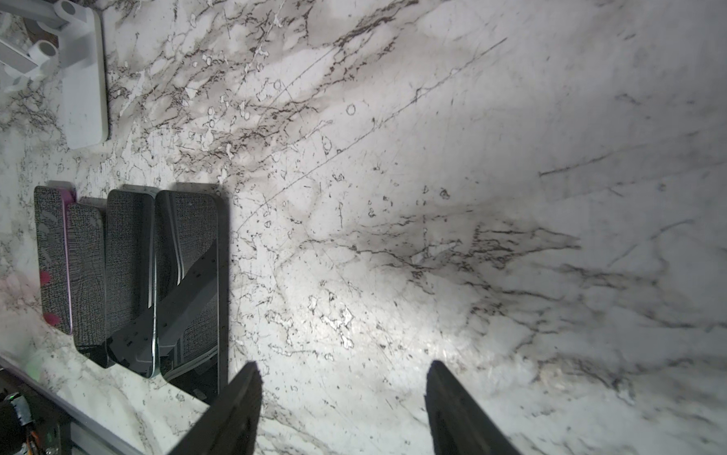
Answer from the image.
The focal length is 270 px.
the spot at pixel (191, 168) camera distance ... 7.7 in
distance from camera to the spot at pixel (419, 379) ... 5.8 in
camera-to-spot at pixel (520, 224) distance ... 5.0 in
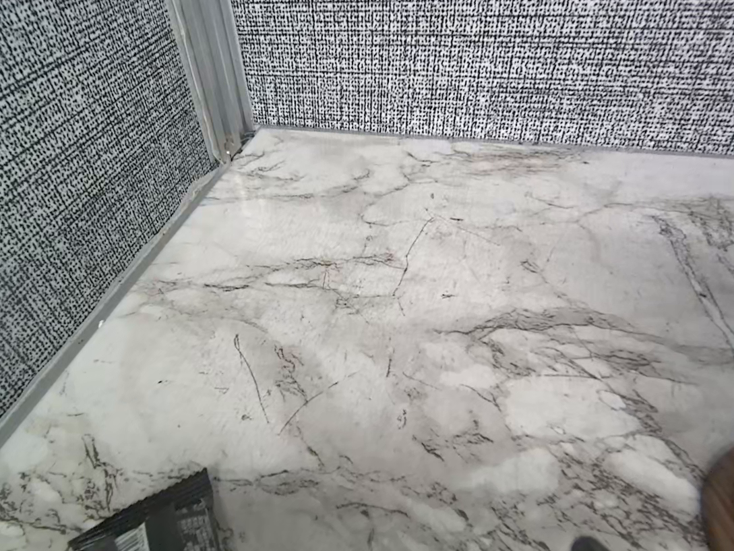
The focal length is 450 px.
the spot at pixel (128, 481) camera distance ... 7.8 in
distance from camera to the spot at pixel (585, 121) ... 16.8 in
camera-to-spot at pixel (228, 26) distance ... 17.4 in
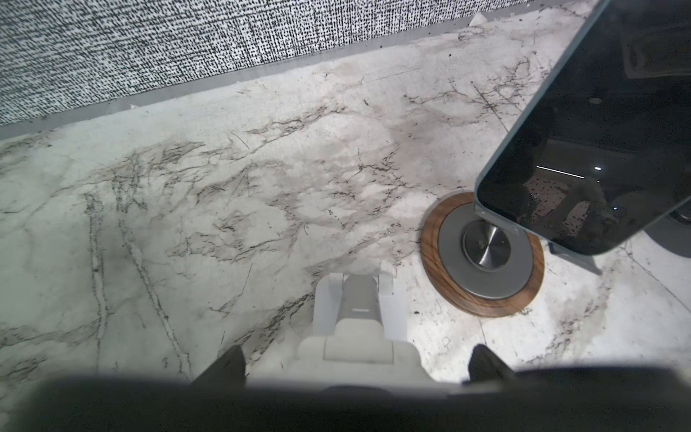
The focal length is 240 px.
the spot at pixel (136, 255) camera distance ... 7.7 in
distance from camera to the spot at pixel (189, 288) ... 7.4 in
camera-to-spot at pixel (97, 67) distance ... 9.9 in
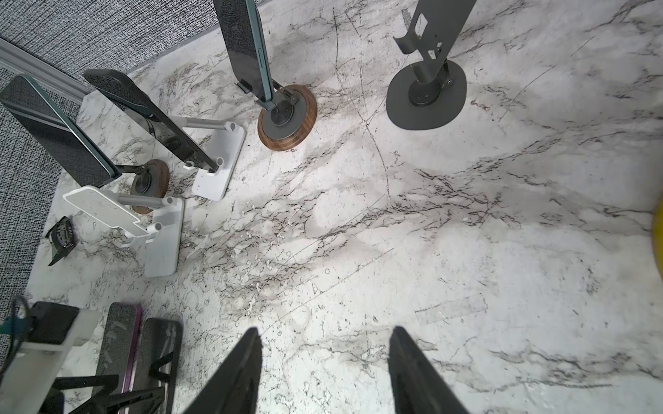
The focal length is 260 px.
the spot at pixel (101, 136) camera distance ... 21.9 in
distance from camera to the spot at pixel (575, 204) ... 8.4 in
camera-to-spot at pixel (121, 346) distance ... 14.2 in
